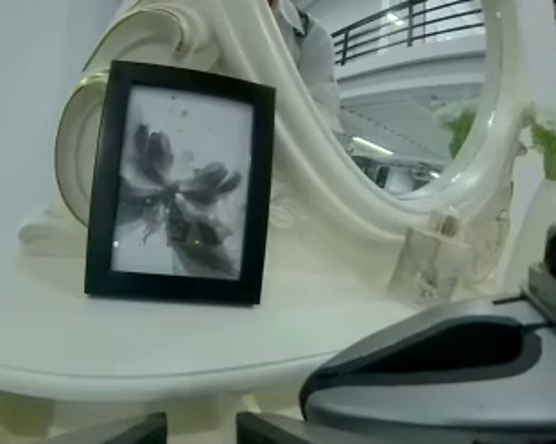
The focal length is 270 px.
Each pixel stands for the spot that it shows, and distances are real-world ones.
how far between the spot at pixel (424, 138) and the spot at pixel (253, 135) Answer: Around 4.639 metres.
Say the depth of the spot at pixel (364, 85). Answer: Around 3.937 metres.
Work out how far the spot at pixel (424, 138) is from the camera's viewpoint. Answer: Around 4.082 metres.
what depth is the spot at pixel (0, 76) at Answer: Around 0.142 metres.
